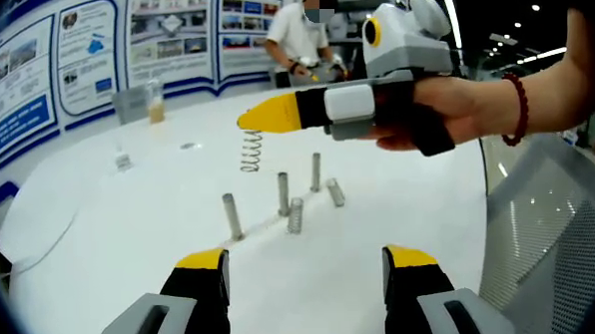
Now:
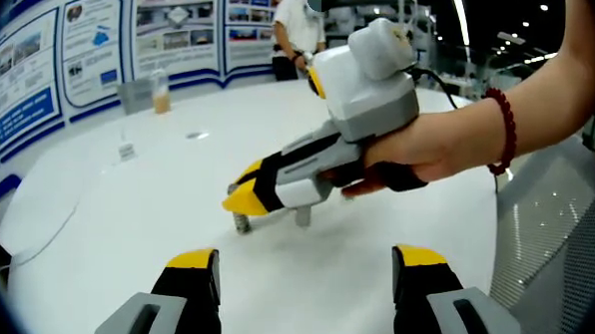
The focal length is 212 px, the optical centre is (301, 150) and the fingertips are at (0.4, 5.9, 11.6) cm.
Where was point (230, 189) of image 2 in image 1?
[225, 199]
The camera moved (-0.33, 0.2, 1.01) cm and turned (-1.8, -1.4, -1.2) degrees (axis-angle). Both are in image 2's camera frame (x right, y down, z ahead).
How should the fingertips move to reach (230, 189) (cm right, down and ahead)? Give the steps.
Same point in image 1: (225, 199)
Lens distortion: small
With the camera's turn undone = (225, 199) rotated by (1.8, 1.4, 1.2) degrees = (230, 190)
Disparity in y = 190 - 189 = 1 px, too small to triangulate
Estimated depth ≈ 18.8 cm
Right of the camera ≈ -6.7 cm
Down from the camera ≈ 3.7 cm
Offset = (right, down, depth) - fingertips = (-6.7, 3.7, 18.8) - (0.4, 5.9, 11.6) = (-7.1, -2.2, 7.2) cm
Between the fingers? no
